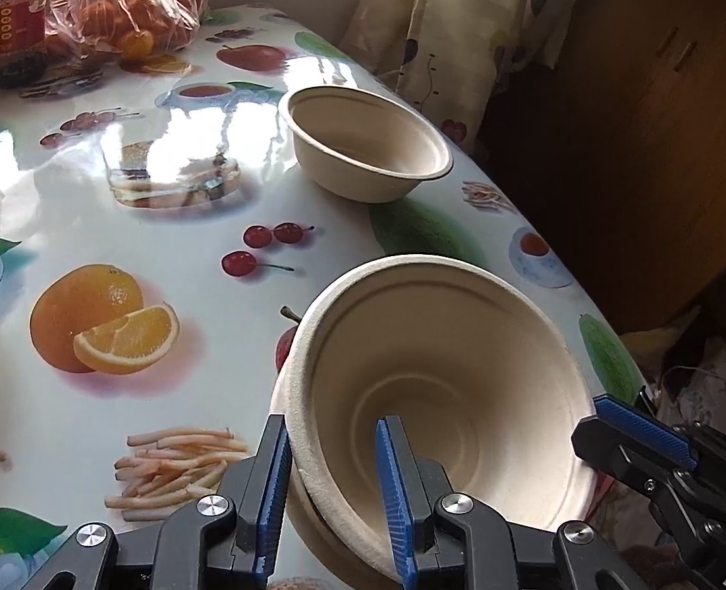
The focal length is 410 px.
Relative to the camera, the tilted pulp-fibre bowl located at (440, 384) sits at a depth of 184 mm.
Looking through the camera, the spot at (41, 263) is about 174 mm away.
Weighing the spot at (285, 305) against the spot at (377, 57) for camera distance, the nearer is the spot at (285, 305).
